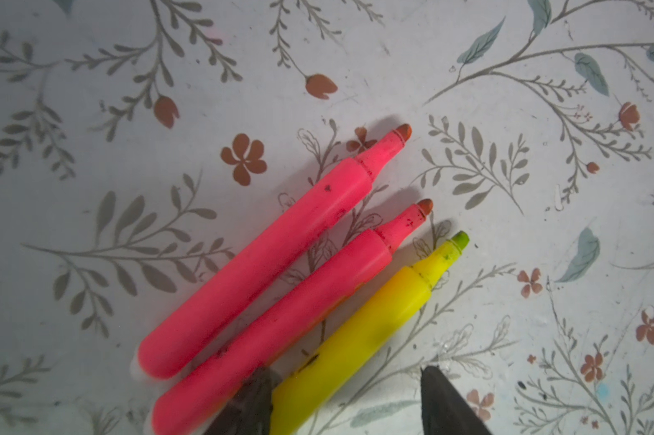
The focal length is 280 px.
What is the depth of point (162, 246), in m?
0.10
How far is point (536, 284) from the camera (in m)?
0.12
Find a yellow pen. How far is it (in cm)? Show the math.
Position in the image: (363, 322)
Edges: (344, 323), (374, 353)
Span in pixels = sqrt((374 - 344)^2 + (353 - 323)^2) = 42 px
Actual span: about 1.5 cm
Distance from the camera = focal length * actual span / span in pixels = 280 * 1.5 / 42 = 10.0 cm
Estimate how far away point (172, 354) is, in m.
0.09
